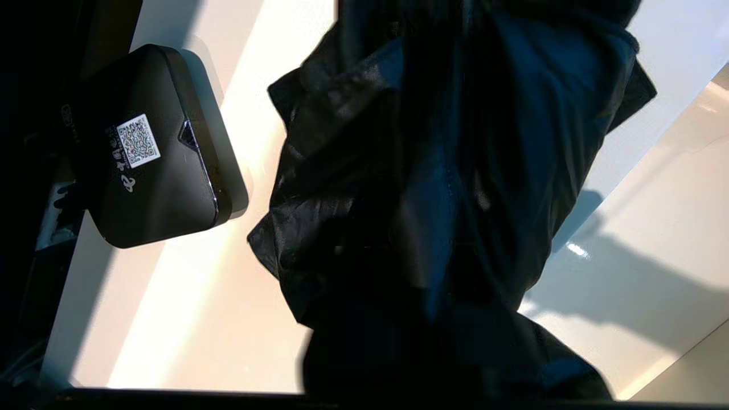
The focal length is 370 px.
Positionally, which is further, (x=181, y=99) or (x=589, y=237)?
(x=589, y=237)

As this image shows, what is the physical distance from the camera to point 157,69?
19.9 cm

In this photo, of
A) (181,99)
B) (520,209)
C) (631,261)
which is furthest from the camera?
(631,261)

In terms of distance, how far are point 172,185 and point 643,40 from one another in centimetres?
25.0

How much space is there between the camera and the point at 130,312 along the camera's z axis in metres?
0.29

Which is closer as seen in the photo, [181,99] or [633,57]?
[633,57]

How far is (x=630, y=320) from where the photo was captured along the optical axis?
0.972 feet

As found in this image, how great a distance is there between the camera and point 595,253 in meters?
0.29

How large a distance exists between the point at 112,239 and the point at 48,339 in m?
0.17

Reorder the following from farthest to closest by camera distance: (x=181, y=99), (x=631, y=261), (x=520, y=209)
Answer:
(x=631, y=261), (x=181, y=99), (x=520, y=209)

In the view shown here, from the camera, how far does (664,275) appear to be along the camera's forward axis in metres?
0.28

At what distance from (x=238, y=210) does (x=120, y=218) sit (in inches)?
3.10

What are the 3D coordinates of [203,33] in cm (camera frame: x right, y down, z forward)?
(-9.7, -10.2, 21.6)

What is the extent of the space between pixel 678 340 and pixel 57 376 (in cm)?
53.8

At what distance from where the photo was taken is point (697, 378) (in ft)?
0.93

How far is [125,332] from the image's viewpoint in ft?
0.97

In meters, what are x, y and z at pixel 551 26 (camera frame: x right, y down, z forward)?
(0.073, -0.071, 0.144)

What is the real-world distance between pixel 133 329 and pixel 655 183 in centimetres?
41.3

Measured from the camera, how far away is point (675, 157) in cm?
25.3

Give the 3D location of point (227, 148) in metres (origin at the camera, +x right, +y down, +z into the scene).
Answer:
(-0.086, -0.036, 0.226)

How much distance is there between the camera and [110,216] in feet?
0.78

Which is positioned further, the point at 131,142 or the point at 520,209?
the point at 131,142

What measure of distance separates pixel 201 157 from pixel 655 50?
0.23m
